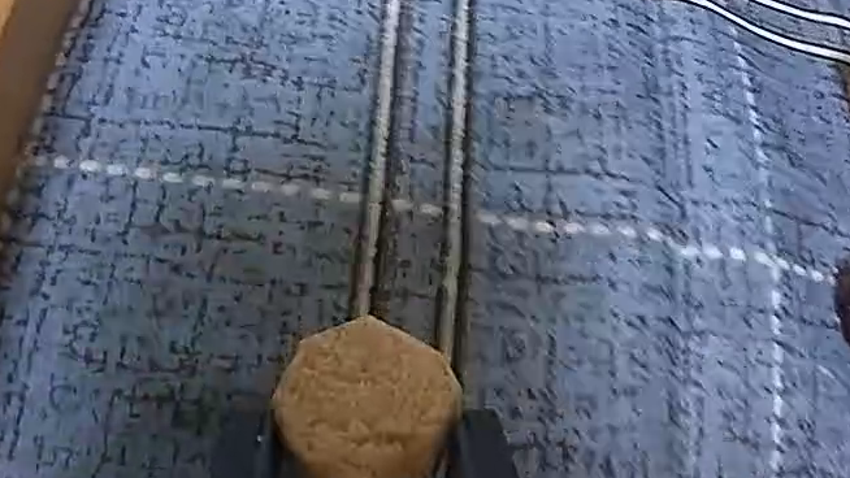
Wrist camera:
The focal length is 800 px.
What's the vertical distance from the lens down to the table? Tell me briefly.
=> It's 13.1 centimetres up.
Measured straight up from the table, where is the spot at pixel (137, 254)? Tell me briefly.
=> It's 0.0 centimetres up.
